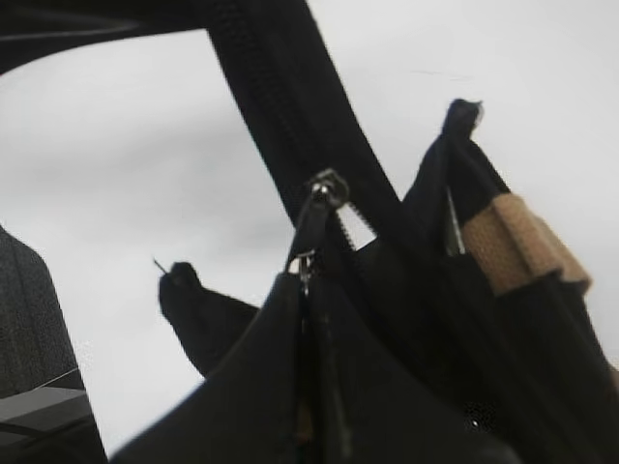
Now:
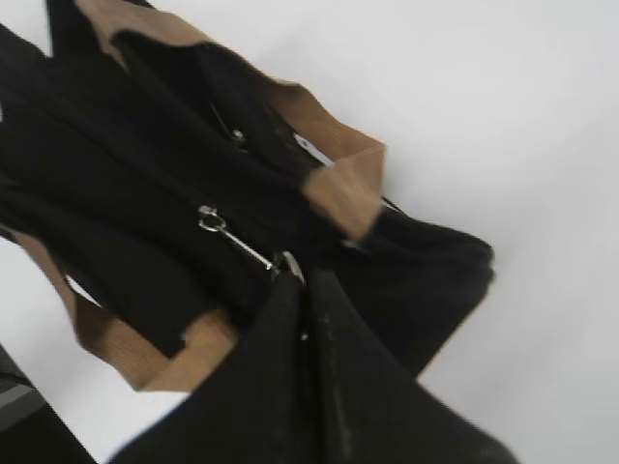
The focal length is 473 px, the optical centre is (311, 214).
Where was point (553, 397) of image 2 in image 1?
out of view
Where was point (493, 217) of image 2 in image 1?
out of view
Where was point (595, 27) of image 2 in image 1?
out of view
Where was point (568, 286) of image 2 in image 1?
out of view
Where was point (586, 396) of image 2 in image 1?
out of view
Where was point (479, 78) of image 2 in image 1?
out of view
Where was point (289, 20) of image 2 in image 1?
[526, 183]
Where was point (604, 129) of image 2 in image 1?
out of view
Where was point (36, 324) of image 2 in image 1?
[140, 420]
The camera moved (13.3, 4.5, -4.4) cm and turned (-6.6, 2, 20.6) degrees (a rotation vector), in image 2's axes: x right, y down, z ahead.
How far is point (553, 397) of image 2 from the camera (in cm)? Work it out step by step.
Same point in image 1: out of view, so can't triangulate
Depth by eye ~ 29.7 cm
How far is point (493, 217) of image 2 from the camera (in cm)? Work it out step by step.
Same point in image 1: out of view, so can't triangulate
Depth by eye ~ 32.5 cm
